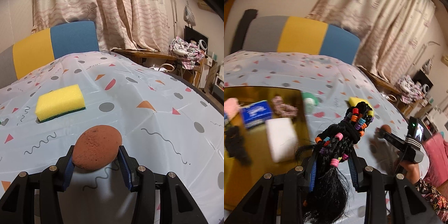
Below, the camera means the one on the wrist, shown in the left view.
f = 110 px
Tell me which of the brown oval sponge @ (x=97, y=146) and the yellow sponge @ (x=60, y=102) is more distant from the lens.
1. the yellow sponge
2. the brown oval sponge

1

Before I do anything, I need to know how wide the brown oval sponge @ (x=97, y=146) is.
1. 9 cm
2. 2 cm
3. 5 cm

3

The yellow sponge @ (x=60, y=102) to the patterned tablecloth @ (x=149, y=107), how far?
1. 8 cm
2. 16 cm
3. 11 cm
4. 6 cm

2

